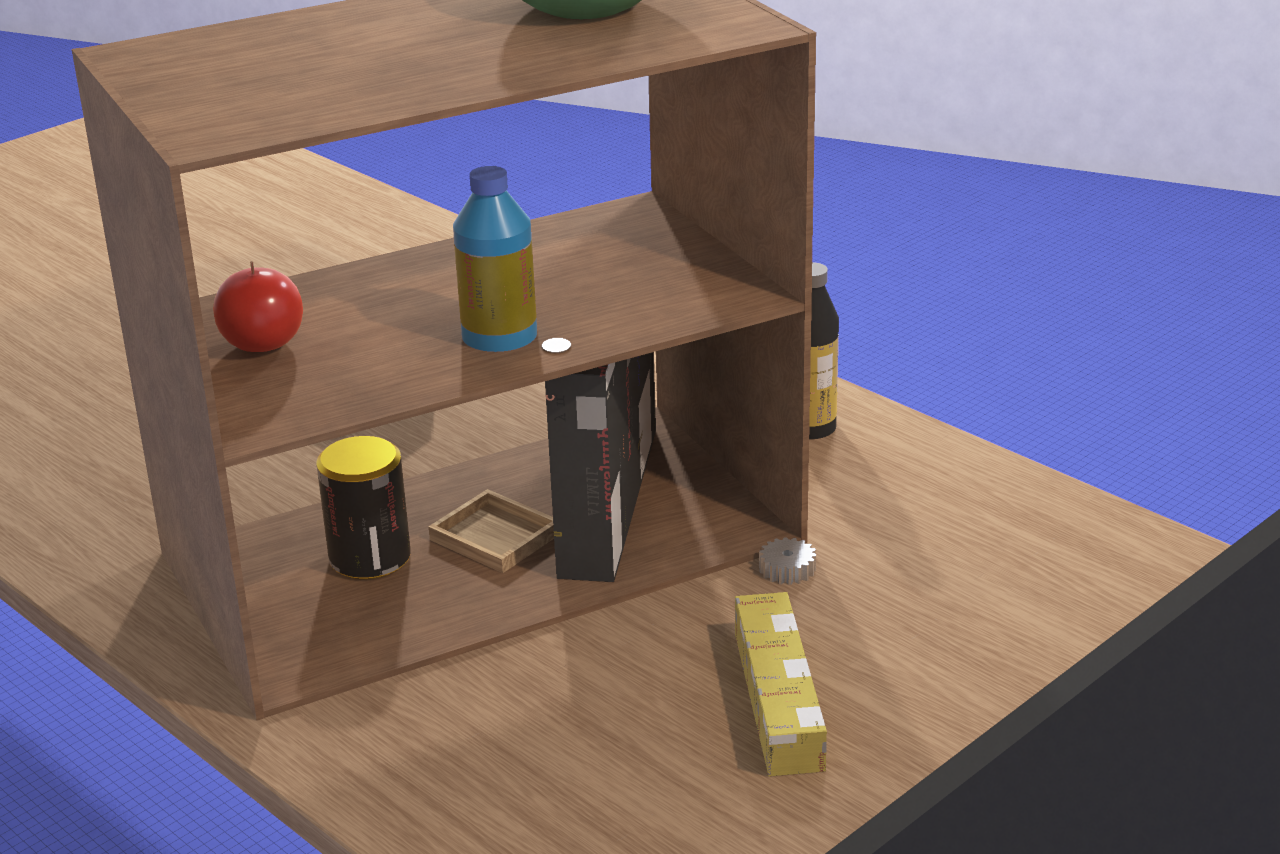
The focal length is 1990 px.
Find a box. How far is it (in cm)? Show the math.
Position in the image: (780, 685)
Edge pixels: (749, 691), (810, 676)
Apparent span = √((810 - 749)² + (691 - 676)²) = 63 px
True span ≈ 5.1 cm
Depth = focal length × true span / apparent span = 1990 × 5.1 / 63 = 161.1 cm
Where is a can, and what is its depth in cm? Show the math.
Position in the image: (364, 507)
Edge pixels: (322, 511), (405, 503)
Apparent span = √((405 - 322)² + (511 - 503)²) = 83 px
True span ≈ 7.2 cm
Depth = focal length × true span / apparent span = 1990 × 7.2 / 83 = 172.6 cm
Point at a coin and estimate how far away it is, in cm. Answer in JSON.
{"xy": [556, 345], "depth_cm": 163.6}
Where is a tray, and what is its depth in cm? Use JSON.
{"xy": [493, 530], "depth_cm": 183.3}
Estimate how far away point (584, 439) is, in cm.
168.9
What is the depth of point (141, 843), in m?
2.778
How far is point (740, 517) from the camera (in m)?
1.846
